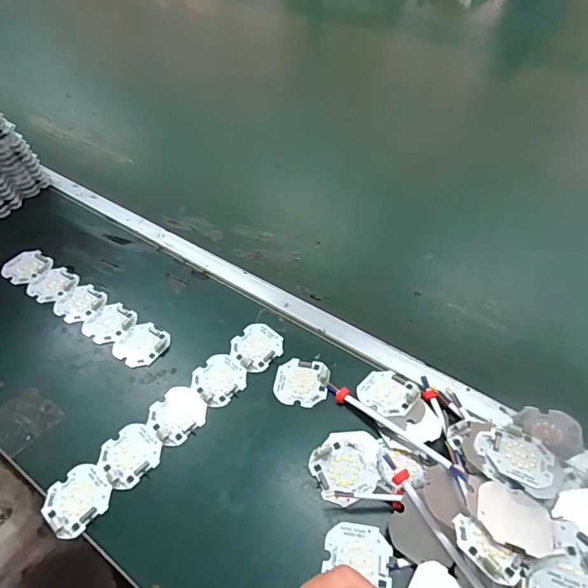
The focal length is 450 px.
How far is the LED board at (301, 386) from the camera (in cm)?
41.3
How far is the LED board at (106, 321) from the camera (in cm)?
46.4
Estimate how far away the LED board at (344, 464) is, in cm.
36.1
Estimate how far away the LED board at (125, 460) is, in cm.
37.3
